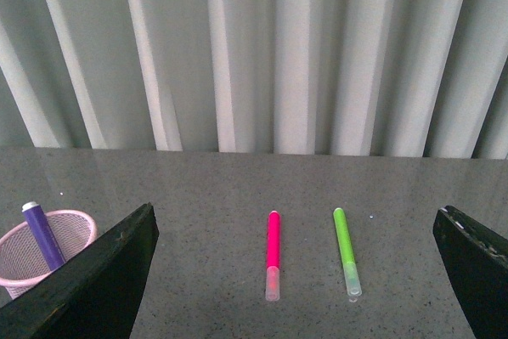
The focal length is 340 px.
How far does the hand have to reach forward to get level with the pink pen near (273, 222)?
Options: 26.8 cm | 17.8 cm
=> 26.8 cm
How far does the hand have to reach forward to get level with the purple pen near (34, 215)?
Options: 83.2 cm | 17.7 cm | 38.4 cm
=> 17.7 cm
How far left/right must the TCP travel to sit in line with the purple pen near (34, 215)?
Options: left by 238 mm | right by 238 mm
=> left by 238 mm
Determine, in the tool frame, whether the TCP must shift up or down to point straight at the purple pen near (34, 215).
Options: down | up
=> down
